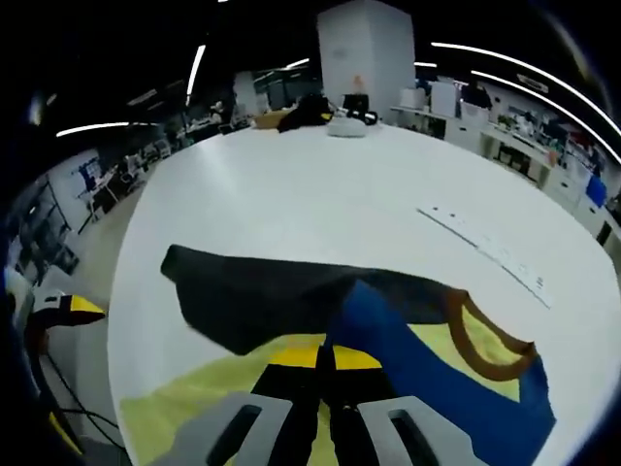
Q1. I need to know which is nearer the camera, the point at column 375, row 153 or the point at column 370, row 230.
A1. the point at column 370, row 230

Q2. I'm checking: the point at column 472, row 355 further than 7.5 centimeters from the camera? Reply YES or NO.
A2. YES

Q3. is the point at column 240, row 257 nearer to camera compared to the point at column 386, row 156
Reply YES or NO.
A3. YES

Q4. the point at column 314, row 243 or the point at column 386, row 102 nearer to camera
A4. the point at column 314, row 243

Q5. What is the direct line distance between the point at column 314, row 243 and the point at column 386, row 102?
A5. 284.5 centimeters

